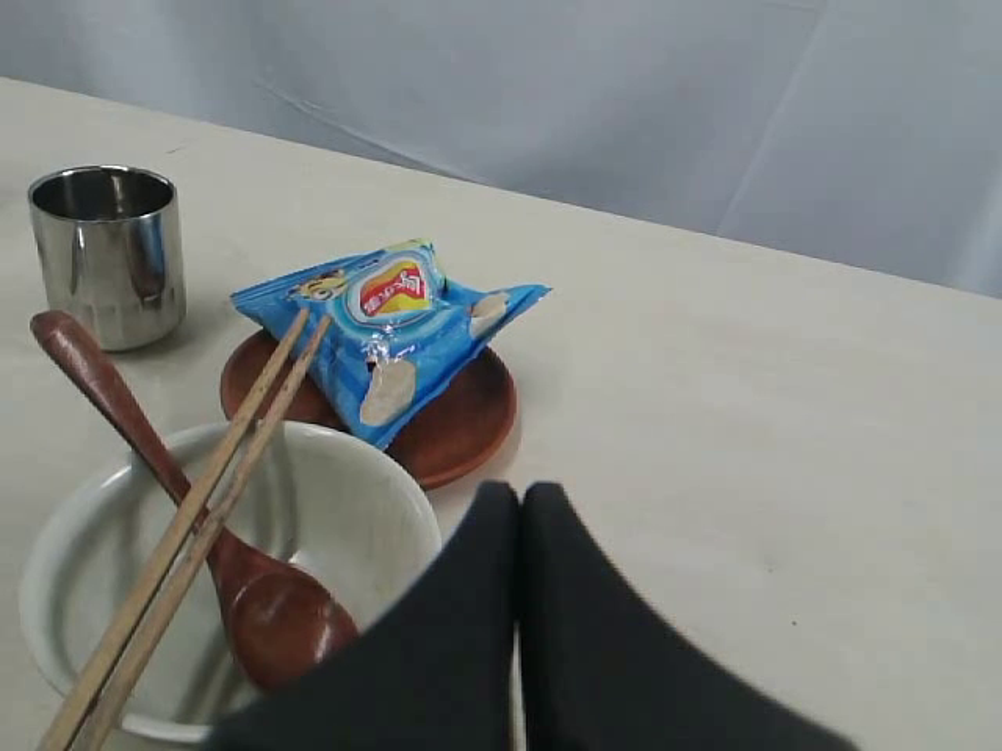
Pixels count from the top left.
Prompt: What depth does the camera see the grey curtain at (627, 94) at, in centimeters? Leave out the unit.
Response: 85.0

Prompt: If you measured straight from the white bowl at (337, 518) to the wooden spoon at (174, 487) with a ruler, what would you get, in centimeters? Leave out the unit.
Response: 7.2

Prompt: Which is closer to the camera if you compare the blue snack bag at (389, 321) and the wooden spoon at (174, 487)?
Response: wooden spoon

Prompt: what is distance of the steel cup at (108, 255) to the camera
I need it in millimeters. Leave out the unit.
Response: 382

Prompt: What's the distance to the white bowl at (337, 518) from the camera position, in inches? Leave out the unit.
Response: 12.5

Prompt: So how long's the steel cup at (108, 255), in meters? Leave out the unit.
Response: 0.098

